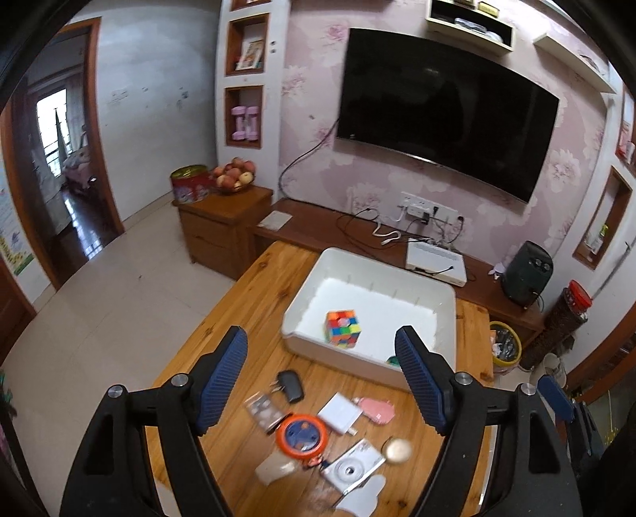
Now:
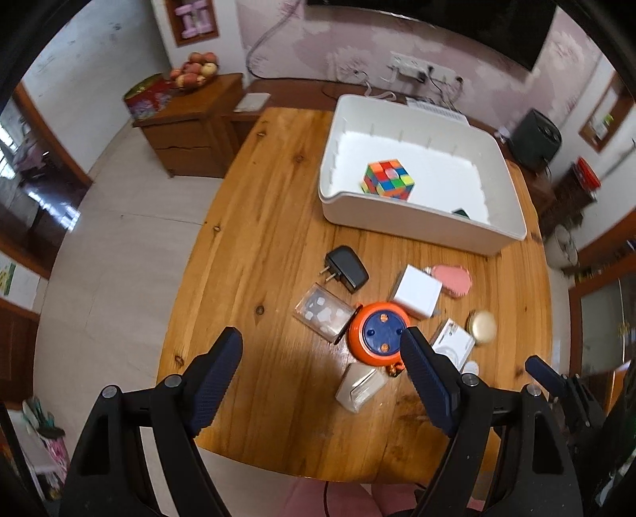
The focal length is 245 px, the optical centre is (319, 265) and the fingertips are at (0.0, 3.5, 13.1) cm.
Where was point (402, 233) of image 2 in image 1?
[343, 369]
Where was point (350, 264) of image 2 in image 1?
[292, 384]
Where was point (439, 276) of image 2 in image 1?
[365, 406]
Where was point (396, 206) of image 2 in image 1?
[333, 351]
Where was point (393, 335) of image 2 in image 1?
[309, 439]
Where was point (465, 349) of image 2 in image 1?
[373, 464]
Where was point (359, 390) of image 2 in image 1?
[273, 469]
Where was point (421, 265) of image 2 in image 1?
[353, 395]
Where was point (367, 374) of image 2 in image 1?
[282, 461]
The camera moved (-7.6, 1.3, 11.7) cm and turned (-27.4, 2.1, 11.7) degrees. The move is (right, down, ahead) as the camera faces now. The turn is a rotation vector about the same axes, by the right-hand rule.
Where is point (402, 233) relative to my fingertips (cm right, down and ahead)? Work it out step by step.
Match in image 1: (343, 369)
Lens distortion: small
Without the rotation = (343, 369) rotated by (27.4, -2.1, -11.7) degrees = (340, 241)
Disparity in x = 340 - 402 = -62 px
Pixels from centre = 340 - 319 = 21 px
Depth = (focal length · move right - pixels from centre · move ahead) / disparity = (245 · (-7.6) - 21 · 11.7) / (-62) = (-1862 - 245.7) / (-62) = -2107.7 / (-62) = 34.0 cm
Right of the camera ≈ 12.2 cm
Down from the camera ≈ -4.7 cm
From the fingertips = (right, down, depth) - fingertips = (12.2, -4.7, 34.0) - (0.0, 3.5, 13.1) = (12.2, -8.2, 20.9) cm
Is that point where the fingertips would close? no
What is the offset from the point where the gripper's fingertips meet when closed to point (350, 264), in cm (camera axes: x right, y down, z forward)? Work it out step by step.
Match in image 1: (292, 384)
Lens distortion: small
Without the rotation = (292, 384) rotated by (27.4, -2.1, -11.7) degrees = (297, 263)
Disparity in x = 297 - 350 = -53 px
Pixels from centre = 297 - 319 = -22 px
Depth = (focal length · move right - pixels from centre · move ahead) / disparity = (245 · (-7.6) - (-22) · 11.7) / (-53) = (-1862 - (-257.4)) / (-53) = -1604.6 / (-53) = 30.3 cm
Right of the camera = (x - centre x) · depth / focal length = (350 - 319) · 30.3 / 245 = 3.8 cm
Down from the camera = (y - centre y) · depth / focal length = (264 - 265) · 30.3 / 245 = -0.1 cm
From the fingertips = (right, down, depth) - fingertips = (3.8, -0.1, 30.3) - (0.0, 3.5, 13.1) = (3.8, -3.6, 17.2) cm
Is that point where the fingertips would close? no
